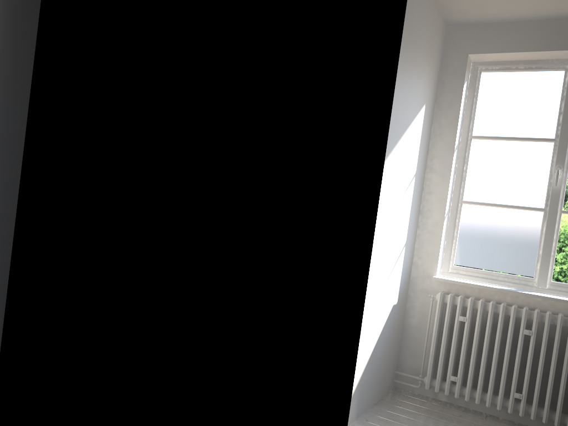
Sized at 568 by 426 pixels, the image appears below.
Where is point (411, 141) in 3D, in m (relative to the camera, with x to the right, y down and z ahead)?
(0.80, -0.57, 3.07)

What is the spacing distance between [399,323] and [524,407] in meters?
0.89

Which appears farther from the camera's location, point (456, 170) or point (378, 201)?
point (456, 170)

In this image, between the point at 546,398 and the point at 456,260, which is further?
the point at 456,260

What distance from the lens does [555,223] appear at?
10.5 feet

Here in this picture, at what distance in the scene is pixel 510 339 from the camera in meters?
3.04

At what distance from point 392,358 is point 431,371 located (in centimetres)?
26

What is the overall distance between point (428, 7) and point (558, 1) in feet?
2.44

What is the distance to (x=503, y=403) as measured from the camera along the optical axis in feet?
10.1

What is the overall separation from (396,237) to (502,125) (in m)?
1.19

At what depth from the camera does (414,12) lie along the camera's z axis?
2774 mm

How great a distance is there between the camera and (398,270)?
3198mm

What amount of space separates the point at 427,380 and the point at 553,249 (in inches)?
46.9

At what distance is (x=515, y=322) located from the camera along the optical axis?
3162 mm

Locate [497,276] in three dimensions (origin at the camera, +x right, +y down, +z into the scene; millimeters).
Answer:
(1466, 304, 3378)

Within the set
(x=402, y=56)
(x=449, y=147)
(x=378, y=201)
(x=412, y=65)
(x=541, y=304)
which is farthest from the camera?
(x=449, y=147)

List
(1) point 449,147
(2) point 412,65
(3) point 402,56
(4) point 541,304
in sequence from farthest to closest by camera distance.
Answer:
(1) point 449,147, (4) point 541,304, (2) point 412,65, (3) point 402,56

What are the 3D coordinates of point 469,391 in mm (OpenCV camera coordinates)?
(1185, 1016, 3139)

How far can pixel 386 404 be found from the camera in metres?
3.15

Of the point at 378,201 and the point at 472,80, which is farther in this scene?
the point at 472,80

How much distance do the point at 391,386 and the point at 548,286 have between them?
1237 mm

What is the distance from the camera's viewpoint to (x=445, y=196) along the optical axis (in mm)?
3398

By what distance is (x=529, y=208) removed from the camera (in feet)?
10.8
